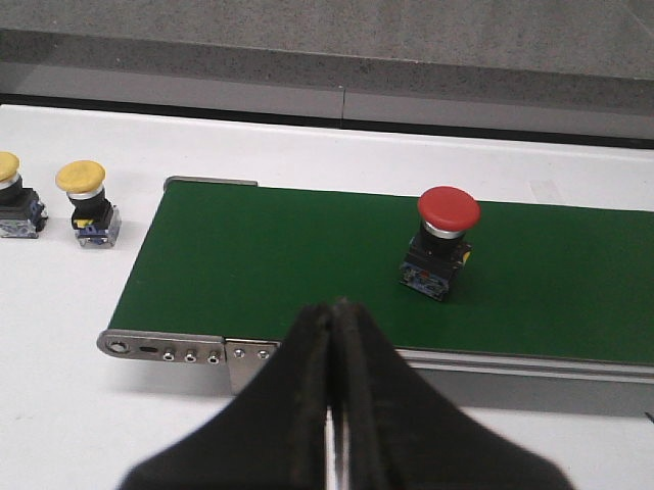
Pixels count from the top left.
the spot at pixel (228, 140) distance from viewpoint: 58.4 centimeters
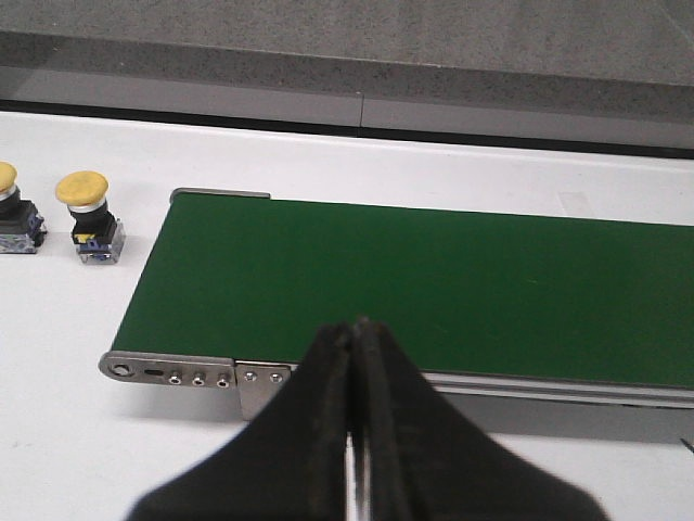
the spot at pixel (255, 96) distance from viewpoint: 58.9 centimeters
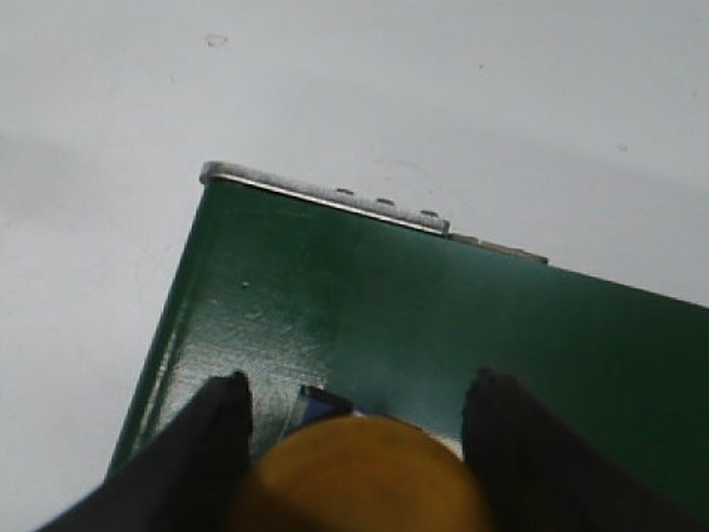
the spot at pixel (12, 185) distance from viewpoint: 29.4 centimeters
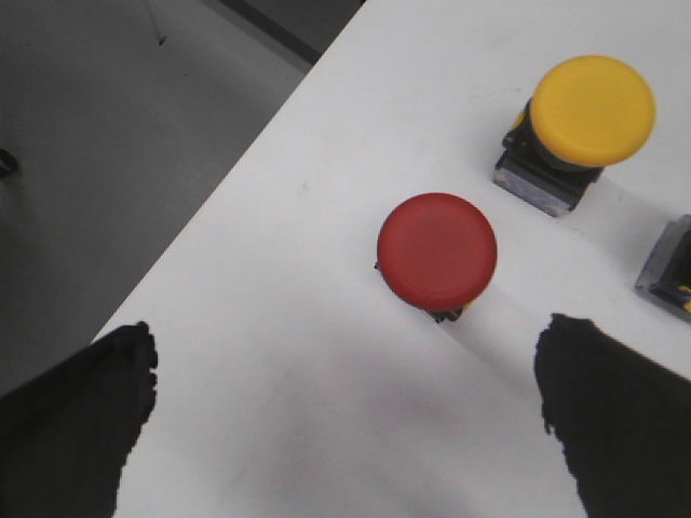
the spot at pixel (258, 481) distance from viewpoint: 23.1 centimeters
